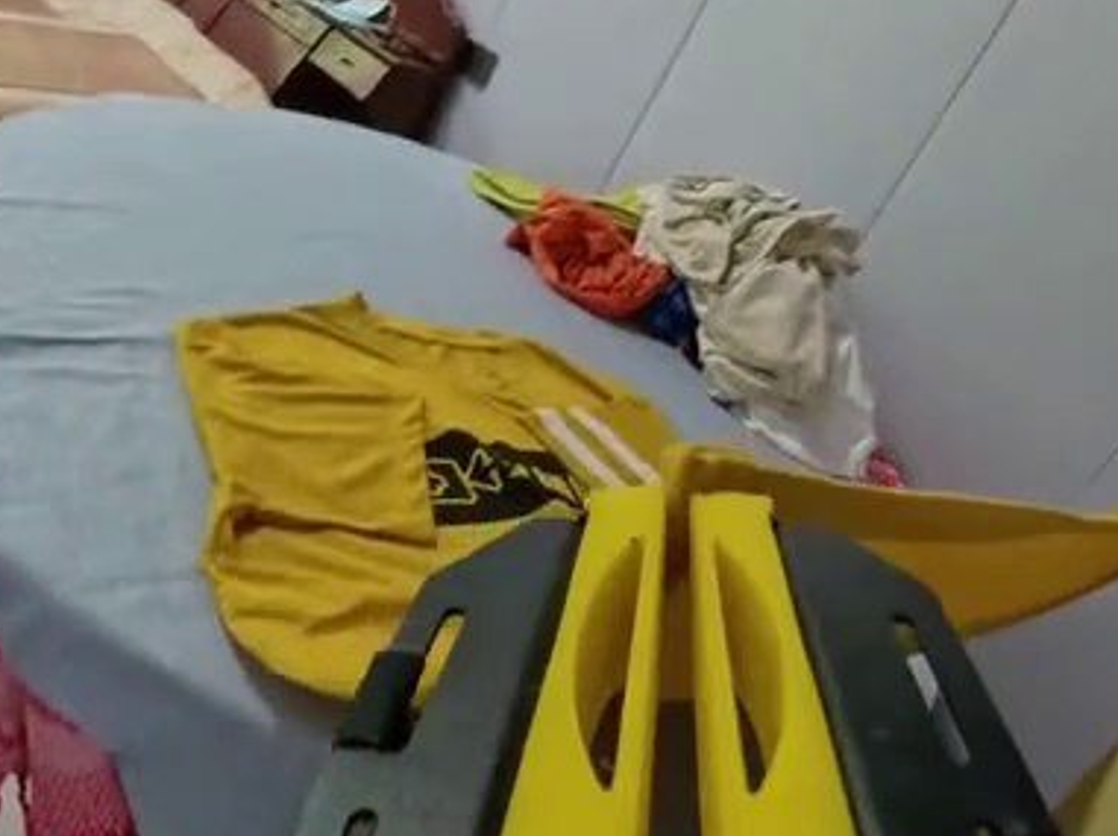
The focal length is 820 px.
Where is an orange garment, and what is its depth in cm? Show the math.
Position in the image: (576, 247)
Opposite edges: (538, 208), (645, 308)
Apparent size = √((645 - 538)² + (308 - 208)²) = 146 px
Real size ≈ 25.3 cm
Depth = focal length · real size / apparent size = 820 · 25.3 / 146 = 142.1 cm
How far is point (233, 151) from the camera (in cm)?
112.7
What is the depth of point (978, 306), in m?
1.546
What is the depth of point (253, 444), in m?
0.644
